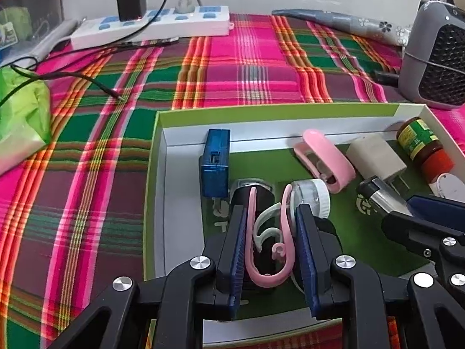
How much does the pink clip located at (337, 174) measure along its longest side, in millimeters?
43 millimeters
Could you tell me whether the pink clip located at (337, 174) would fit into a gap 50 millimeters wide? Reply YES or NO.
YES
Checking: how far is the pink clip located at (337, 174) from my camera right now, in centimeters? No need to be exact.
17 centimeters
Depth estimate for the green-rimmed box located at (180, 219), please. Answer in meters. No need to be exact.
0.15 meters
